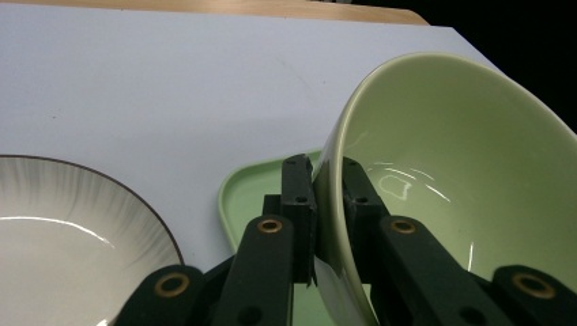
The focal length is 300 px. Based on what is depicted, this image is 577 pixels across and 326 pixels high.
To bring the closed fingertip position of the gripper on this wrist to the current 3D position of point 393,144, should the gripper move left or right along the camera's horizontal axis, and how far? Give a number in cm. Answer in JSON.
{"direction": "right", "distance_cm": 4.0}

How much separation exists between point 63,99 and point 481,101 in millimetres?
270

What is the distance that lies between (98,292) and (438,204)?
18.2 centimetres

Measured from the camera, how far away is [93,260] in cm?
16.1

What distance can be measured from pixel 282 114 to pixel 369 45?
23.1cm

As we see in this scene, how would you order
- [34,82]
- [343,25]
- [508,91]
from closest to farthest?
1. [508,91]
2. [34,82]
3. [343,25]

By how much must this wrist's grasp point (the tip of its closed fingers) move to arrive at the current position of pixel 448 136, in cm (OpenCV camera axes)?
(6.2, -1.9, 1.8)

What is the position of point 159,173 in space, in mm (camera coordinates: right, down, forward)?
(-92, 7, 211)

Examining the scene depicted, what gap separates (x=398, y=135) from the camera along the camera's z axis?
0.439 ft

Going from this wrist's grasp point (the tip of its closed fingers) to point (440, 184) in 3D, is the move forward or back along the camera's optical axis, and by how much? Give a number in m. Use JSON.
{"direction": "forward", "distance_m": 0.033}

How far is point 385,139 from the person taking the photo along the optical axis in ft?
0.441

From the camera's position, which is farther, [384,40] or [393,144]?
[384,40]

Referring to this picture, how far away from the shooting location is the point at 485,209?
0.138m

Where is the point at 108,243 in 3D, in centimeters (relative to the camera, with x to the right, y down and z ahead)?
(-10.2, 4.6, 16.6)

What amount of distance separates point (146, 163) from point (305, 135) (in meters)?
0.139

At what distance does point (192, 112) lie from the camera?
0.255 meters

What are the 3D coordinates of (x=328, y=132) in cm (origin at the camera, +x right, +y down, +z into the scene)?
(3.9, -3.0, 29.2)

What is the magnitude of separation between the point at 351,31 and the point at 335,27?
27mm

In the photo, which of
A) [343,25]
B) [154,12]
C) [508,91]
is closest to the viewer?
[508,91]

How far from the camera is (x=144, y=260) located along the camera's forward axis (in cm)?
16.4

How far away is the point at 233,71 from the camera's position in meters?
0.304

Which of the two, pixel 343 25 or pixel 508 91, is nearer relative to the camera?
pixel 508 91

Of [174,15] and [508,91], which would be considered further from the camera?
[174,15]

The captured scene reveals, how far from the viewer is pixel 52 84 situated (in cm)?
22.8

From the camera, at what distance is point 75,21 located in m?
0.278

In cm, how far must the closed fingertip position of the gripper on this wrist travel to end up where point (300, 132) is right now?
17.0

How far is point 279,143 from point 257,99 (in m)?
0.056
